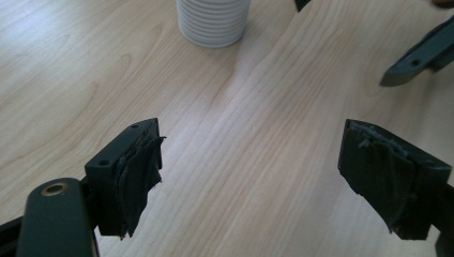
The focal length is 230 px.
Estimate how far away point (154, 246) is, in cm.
16.5
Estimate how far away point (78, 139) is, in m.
0.190
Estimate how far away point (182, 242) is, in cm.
16.8
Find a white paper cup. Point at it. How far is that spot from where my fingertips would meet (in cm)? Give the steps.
Where the fingertips would meet: at (248, 141), depth ≈ 11.2 cm
White paper cup: at (212, 18), depth ≈ 21.0 cm
Forward = object depth − fingertip depth = 21.0 − 11.2 = 9.8 cm
Right of the fingertips ≈ -2.3 cm
Down from the fingertips ≈ -10.6 cm
Straight-line distance = √(forward² + right² + down²) = √(9.8² + (-2.3)² + (-10.6)²) = 14.6 cm
